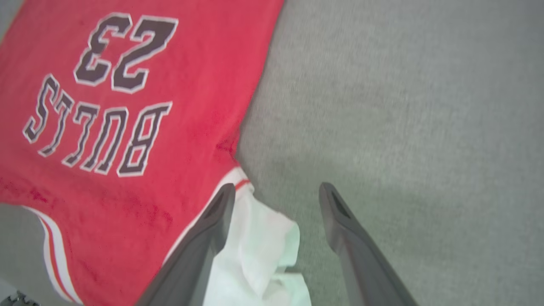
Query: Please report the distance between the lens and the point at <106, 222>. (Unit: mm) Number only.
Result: 169
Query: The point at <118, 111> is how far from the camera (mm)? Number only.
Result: 195
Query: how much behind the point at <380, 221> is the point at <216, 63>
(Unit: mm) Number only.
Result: 41
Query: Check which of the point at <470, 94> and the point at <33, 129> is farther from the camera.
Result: point at <33, 129>
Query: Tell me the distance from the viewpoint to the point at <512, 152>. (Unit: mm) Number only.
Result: 147
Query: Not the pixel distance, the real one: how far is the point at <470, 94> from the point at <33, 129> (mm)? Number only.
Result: 408
